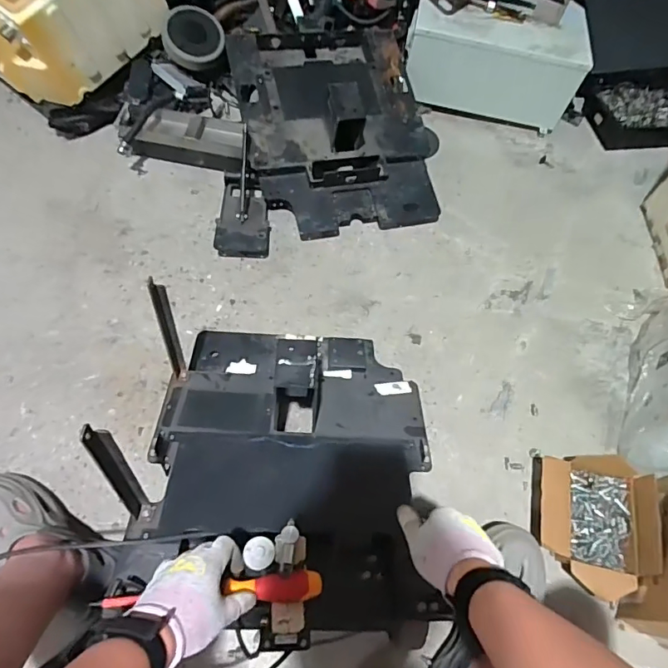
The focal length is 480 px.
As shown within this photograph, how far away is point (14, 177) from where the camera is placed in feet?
3.659

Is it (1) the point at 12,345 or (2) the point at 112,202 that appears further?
(2) the point at 112,202

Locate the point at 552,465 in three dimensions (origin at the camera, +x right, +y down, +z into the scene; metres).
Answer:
(0.378, 0.227, 0.820)

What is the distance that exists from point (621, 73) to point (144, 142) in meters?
1.245

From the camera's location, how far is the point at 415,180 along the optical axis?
43.95 inches

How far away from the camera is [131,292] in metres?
0.991

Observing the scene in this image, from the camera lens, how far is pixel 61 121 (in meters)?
1.155

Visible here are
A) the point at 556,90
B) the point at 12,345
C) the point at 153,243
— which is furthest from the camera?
the point at 556,90

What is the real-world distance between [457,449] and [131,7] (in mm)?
1252

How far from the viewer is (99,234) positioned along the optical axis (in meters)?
1.038

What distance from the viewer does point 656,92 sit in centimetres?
127.6

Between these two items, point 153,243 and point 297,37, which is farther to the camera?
point 297,37

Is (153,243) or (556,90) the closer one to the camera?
(153,243)

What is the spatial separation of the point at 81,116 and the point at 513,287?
44.36 inches

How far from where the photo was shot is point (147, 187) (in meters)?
1.132

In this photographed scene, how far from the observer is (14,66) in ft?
3.722

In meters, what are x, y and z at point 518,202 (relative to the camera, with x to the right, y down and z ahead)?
(0.460, -0.329, 1.188)

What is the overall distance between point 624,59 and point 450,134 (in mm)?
516

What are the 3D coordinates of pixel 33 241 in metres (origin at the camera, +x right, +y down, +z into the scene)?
(-0.636, -0.196, 1.005)

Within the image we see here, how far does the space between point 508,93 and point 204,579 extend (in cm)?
121.6

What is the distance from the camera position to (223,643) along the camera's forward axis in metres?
0.692

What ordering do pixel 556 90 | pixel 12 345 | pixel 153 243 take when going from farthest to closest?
pixel 556 90 → pixel 153 243 → pixel 12 345

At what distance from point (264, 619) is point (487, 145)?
1196 mm
